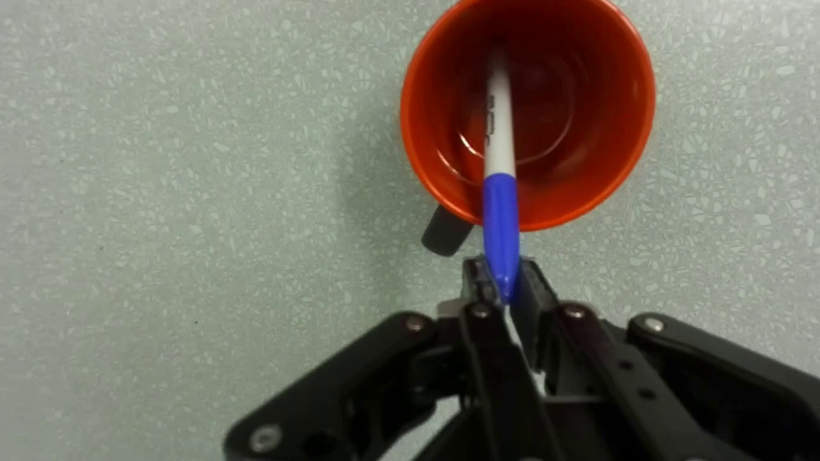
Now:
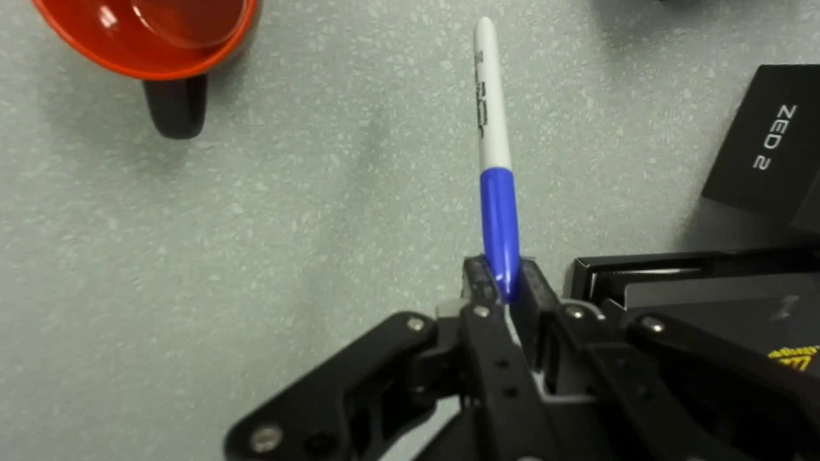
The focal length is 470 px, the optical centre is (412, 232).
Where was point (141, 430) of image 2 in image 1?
out of view
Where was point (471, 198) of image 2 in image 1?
hidden
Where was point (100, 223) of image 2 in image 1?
[337, 294]
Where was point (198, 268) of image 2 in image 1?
hidden
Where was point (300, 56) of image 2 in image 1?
hidden
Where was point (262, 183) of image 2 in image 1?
hidden
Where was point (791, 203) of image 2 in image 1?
out of view
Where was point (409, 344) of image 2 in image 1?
on the gripper
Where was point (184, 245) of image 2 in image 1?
hidden
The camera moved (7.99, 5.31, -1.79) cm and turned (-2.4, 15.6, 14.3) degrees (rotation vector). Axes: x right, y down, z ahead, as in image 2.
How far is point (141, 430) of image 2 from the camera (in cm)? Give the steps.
In image 1: out of view, so can't triangulate
Depth ≈ 34.3 cm
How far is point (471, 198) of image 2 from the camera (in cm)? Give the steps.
In image 1: hidden, so can't triangulate
Depth ≈ 33.1 cm
